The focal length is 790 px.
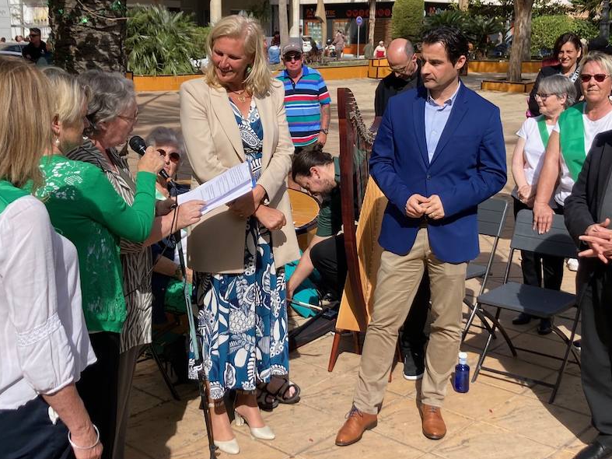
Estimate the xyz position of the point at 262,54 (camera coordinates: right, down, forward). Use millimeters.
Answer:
(-208, -835, 3748)

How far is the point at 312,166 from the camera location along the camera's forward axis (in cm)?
507

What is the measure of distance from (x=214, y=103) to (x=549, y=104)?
8.90 ft

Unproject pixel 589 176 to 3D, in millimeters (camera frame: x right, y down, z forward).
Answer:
(1350, -254, 3735)

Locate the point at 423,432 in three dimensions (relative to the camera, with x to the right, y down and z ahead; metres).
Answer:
(0.60, 1.04, 4.09)

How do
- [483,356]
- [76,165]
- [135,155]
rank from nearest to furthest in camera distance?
[76,165] < [483,356] < [135,155]

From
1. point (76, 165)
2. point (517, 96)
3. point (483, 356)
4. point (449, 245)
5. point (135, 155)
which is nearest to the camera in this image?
point (76, 165)

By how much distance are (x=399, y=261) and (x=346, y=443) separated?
94cm

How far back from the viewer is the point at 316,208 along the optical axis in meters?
7.15

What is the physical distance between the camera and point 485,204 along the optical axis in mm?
5260

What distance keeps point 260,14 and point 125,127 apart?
39.2 m

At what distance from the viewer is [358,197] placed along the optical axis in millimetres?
4913

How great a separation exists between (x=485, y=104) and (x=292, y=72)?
3437mm

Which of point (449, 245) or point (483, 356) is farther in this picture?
point (483, 356)

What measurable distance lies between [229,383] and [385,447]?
2.78 feet

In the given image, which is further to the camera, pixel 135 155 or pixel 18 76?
pixel 135 155

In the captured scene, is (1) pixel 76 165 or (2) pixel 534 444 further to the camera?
(2) pixel 534 444

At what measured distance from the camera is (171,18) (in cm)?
2459

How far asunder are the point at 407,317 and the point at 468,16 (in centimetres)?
3370

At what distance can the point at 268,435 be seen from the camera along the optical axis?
4029mm

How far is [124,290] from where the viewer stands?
10.4ft

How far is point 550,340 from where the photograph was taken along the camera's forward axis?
17.7 feet

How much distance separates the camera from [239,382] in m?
3.89
